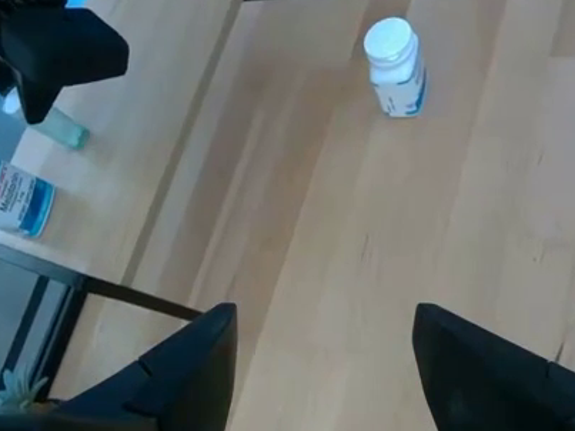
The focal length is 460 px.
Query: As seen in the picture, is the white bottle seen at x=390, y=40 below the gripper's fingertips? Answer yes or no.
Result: No
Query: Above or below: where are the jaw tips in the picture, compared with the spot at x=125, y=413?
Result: Above
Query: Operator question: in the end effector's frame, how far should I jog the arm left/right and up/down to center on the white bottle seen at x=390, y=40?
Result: Right 7.6 cm; up 8.9 cm
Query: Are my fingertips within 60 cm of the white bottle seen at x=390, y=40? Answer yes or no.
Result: Yes
